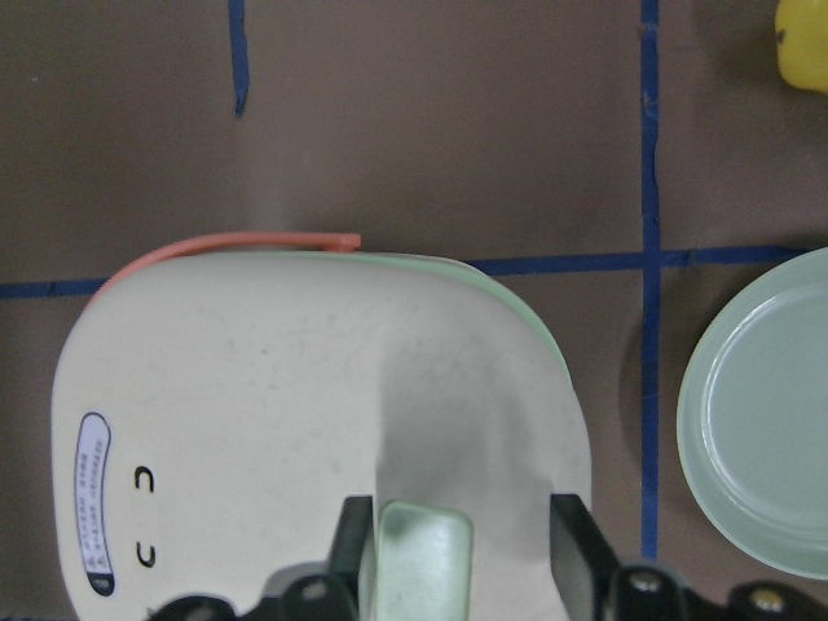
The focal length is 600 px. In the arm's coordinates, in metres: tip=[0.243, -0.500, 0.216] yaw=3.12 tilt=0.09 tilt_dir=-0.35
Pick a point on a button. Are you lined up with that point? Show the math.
Button: pixel (422, 563)
Going straight down, the gripper lands at: (462, 520)
Error right in the picture ≈ -0.011 m
Error up in the picture ≈ -0.009 m
Picture right, in the arm's axes = (cos(yaw), sin(yaw)) = (cos(3.12), sin(3.12)) = (-1.000, 0.022)
Picture up, in the arm's axes = (-sin(yaw), cos(yaw)) = (-0.022, -1.000)
Move = error right · picture right + error up · picture up = -0.011 · (-1.000, 0.022) + (-0.009) · (-0.022, -1.000) = (0.011, 0.009) m
Goal = tip + move = (0.243, -0.500) + (0.011, 0.009) = (0.254, -0.491) m
Length of the move = √(0.011² + 0.009²) = 0.014 m
Lined up (within 0.02 m)? 0.014 < 0.02, so yes
